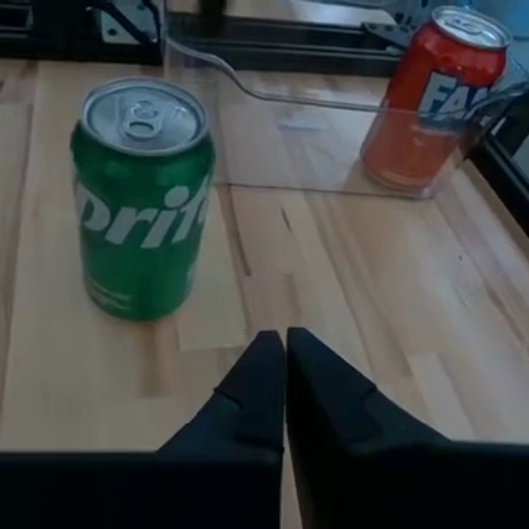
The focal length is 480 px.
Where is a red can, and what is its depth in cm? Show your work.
Position in the image: (450, 68)
Opposite edges: (394, 76), (466, 117)
Size in the image = sqrt((466 - 394)**2 + (117 - 76)**2) = 83 px
Real size ~ 5.8 cm
Depth = focal length * real size / size in the image = 480 * 5.8 / 83 = 33.5 cm
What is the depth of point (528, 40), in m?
2.686
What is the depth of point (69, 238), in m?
0.313
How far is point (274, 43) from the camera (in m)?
0.495
